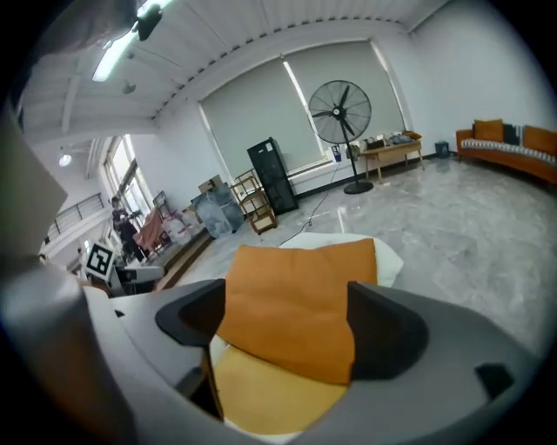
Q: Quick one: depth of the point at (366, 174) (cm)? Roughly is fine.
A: It's roughly 189 cm from the lens.
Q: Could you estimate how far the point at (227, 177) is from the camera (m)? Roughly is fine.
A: Approximately 2.40 m.
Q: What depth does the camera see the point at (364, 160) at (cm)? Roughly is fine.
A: Approximately 187 cm.
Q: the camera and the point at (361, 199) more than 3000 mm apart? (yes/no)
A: No
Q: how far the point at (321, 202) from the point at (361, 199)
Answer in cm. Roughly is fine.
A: I get 56 cm.
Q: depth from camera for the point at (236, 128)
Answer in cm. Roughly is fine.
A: I'd say 207 cm.
